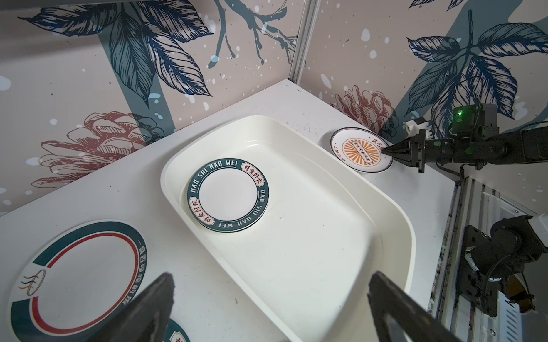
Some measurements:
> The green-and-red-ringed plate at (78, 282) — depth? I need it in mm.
It's 323 mm away.
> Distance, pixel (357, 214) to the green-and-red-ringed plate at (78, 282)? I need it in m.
~0.553 m
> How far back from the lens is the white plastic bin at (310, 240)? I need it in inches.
It's roughly 17.2 in from the lens.
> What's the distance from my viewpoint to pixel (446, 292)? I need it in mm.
Maybe 429 mm.
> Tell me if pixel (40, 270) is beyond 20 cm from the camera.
Yes
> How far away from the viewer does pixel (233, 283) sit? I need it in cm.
Around 36.5 cm.
